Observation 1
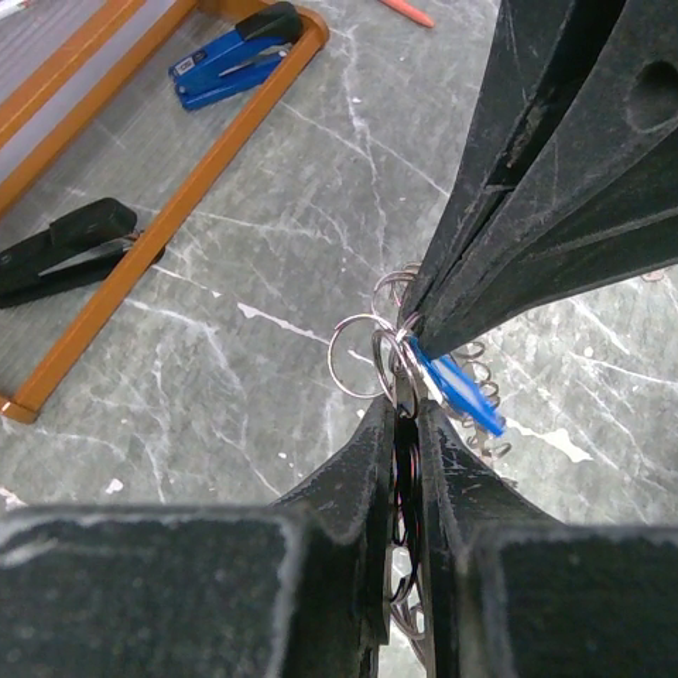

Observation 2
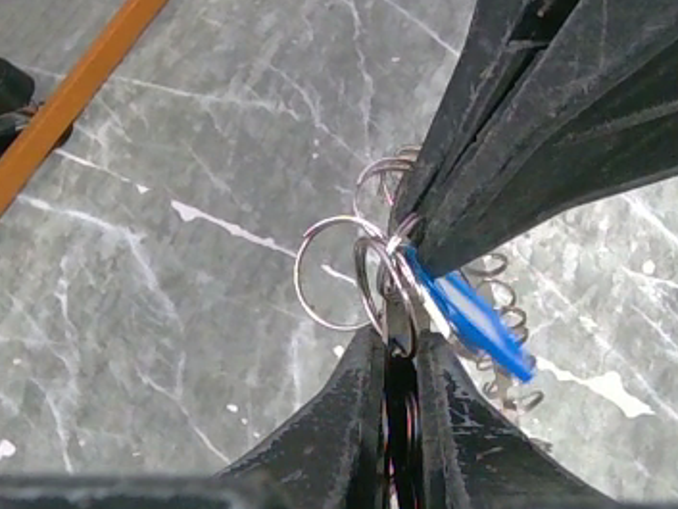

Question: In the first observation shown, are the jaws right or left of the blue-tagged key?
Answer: left

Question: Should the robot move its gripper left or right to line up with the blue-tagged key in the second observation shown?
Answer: right

